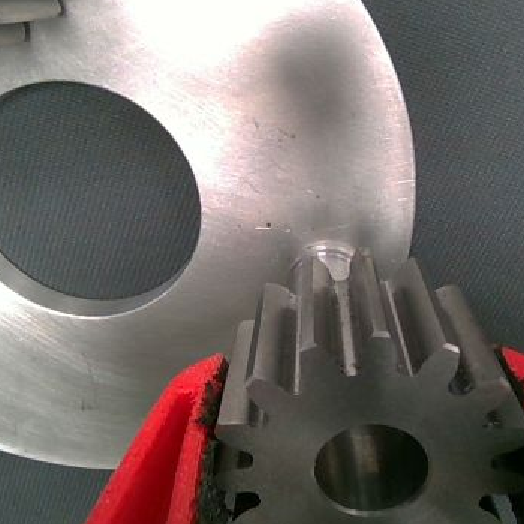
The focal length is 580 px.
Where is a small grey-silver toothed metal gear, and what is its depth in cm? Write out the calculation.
Pixel: (370, 412)
Endpoints: (220, 407), (520, 407)
Span in the image = 520 - 220 = 300 px
True span ≈ 3.9 cm
Depth = focal length × true span / span in the image = 580 × 3.9 / 300 = 7.5 cm
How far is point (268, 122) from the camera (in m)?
0.106
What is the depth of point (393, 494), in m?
0.080
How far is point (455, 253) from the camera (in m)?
0.124
